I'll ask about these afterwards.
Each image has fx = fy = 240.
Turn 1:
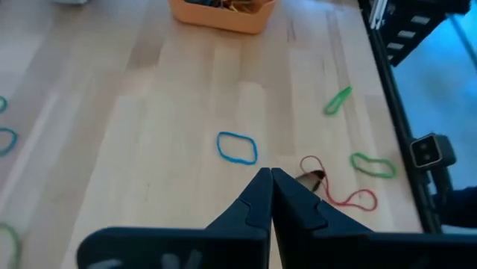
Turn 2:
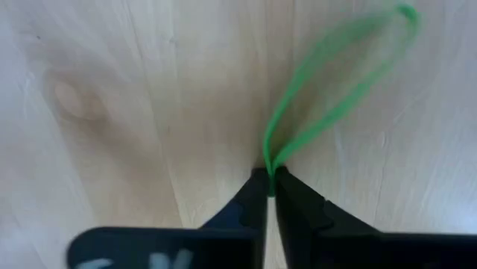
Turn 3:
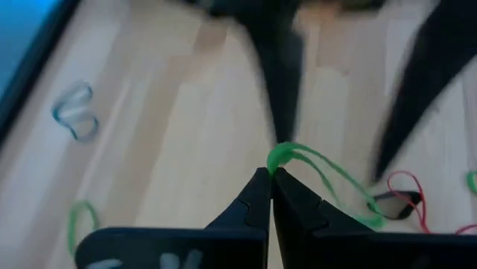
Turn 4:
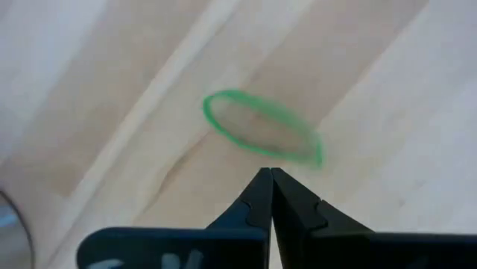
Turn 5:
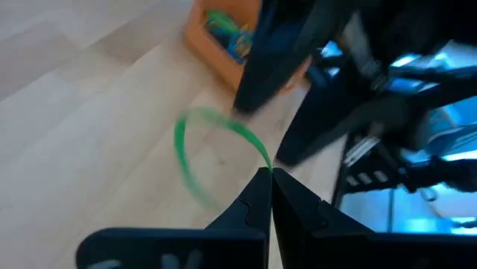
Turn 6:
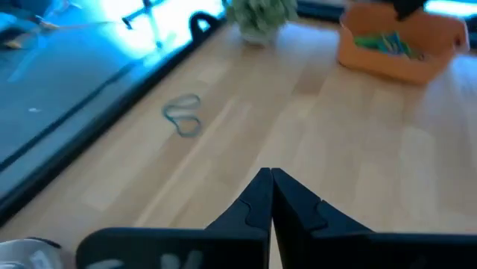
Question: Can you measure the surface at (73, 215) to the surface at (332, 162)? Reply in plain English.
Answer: The estimated distance from the surface at (332, 162) to the surface at (73, 215) is 350 mm.

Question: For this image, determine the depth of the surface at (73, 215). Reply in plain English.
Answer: The depth at the surface at (73, 215) is 301 mm.

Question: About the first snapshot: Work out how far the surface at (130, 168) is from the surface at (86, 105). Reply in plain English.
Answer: The actual distance between the surface at (130, 168) and the surface at (86, 105) is close to 123 mm.

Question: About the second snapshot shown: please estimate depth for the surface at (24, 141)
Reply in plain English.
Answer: The camera's distance to the surface at (24, 141) comes out to 103 mm.

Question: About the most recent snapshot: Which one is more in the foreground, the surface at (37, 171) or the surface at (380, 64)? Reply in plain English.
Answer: Between the surface at (37, 171) and the surface at (380, 64), the one closer to the camera is the surface at (37, 171).

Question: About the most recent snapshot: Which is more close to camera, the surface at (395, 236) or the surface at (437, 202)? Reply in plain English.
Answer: Depth-wise, of the surface at (395, 236) and the surface at (437, 202), the nearer is the surface at (395, 236).

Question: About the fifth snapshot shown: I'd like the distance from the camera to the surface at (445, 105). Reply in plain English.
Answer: The camera sees the surface at (445, 105) at a depth of 463 mm.

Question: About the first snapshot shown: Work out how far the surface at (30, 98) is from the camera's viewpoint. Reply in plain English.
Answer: From the lens, the surface at (30, 98) is about 347 mm away.

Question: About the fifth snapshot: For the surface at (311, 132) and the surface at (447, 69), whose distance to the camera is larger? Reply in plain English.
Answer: Depth comparison of the surface at (311, 132) and the surface at (447, 69): the farther is the surface at (447, 69).

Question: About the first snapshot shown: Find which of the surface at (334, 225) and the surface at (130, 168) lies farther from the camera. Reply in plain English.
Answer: Out of the surface at (334, 225) and the surface at (130, 168), the one further from the camera is the surface at (130, 168).

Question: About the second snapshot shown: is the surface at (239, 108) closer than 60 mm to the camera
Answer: No.

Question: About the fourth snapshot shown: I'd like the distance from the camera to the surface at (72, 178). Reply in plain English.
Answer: The surface at (72, 178) has a depth from the camera of 154 mm.

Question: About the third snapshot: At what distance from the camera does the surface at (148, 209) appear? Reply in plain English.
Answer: The depth at the surface at (148, 209) is 302 mm.

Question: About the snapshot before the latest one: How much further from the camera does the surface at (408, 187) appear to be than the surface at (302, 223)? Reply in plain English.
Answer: Measured from the camera, the surface at (408, 187) sits behind the surface at (302, 223) by 612 mm.

